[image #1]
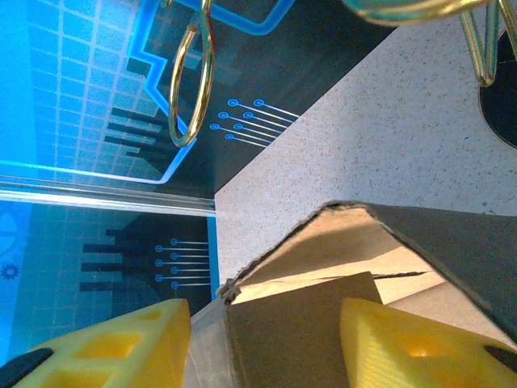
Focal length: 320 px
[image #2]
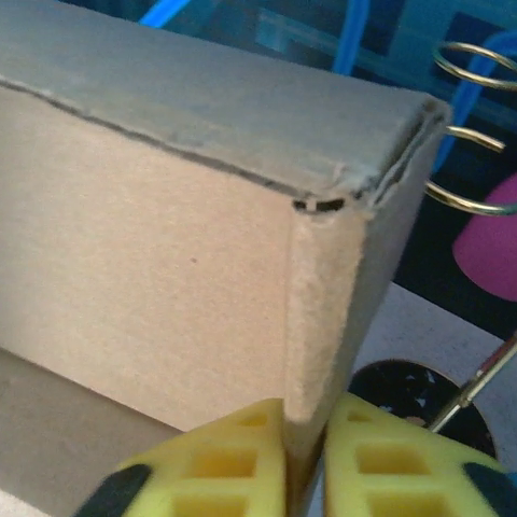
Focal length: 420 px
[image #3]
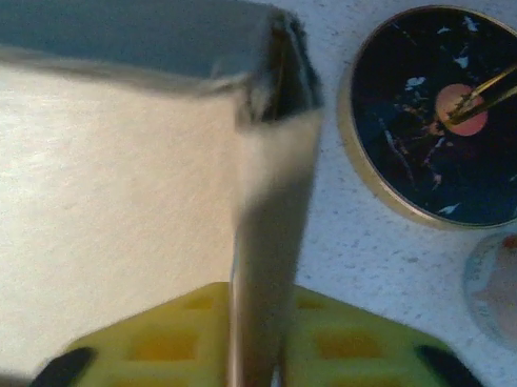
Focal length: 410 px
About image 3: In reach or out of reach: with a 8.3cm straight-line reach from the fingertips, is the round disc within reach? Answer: no
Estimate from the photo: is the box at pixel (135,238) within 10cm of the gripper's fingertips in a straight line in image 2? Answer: yes
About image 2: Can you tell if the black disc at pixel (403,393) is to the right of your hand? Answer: yes
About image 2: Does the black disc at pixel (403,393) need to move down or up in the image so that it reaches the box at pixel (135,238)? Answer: up
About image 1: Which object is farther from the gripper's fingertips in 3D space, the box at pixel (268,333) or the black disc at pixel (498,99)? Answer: black disc
